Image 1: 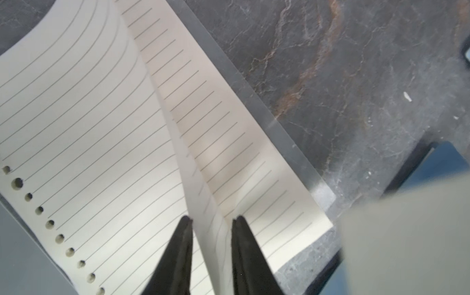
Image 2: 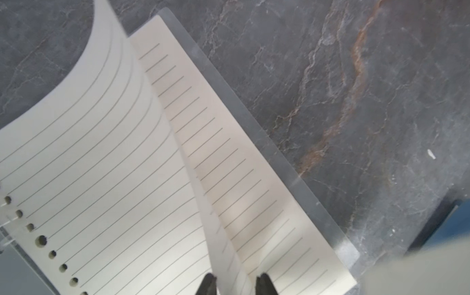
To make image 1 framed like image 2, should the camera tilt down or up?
up

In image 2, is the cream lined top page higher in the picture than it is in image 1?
no

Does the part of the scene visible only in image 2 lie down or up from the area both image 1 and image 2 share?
up

